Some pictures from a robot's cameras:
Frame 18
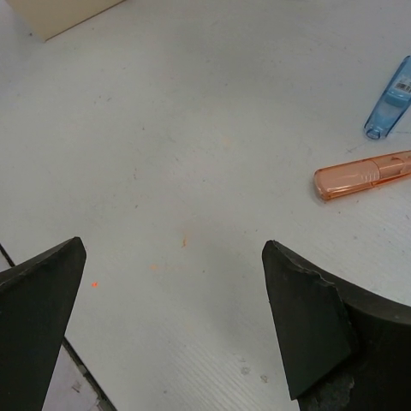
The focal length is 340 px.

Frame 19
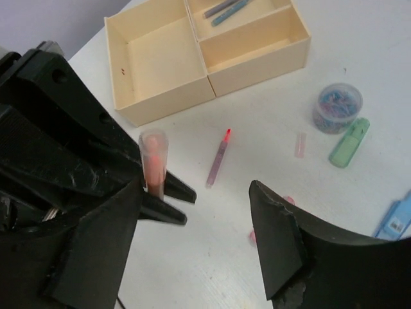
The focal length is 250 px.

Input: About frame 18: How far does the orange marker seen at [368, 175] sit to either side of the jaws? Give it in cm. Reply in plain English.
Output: 15.2 cm to the right, approximately.
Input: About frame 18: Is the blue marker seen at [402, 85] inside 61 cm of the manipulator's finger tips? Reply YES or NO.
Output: YES.
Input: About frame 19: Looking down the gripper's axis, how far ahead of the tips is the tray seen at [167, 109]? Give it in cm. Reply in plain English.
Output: It's 27.6 cm.
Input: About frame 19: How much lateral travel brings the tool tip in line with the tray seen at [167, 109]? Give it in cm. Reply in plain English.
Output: 6.6 cm to the left or so.
